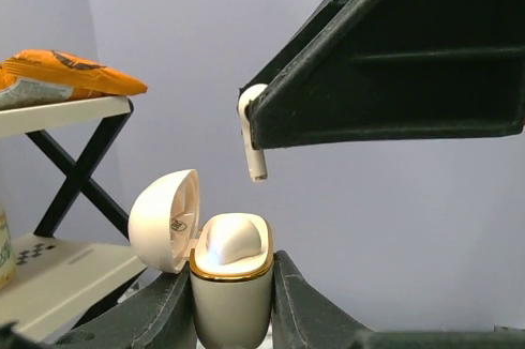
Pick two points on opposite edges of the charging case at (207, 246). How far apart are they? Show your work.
True size: about 5.0 cm
Opposite edges: (158, 180), (267, 327)
Size in pixels = sqrt((267 - 158)^2 + (327 - 180)^2) = 183 px
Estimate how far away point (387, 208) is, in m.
0.713
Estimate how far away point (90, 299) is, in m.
0.472
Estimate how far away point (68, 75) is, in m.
0.435
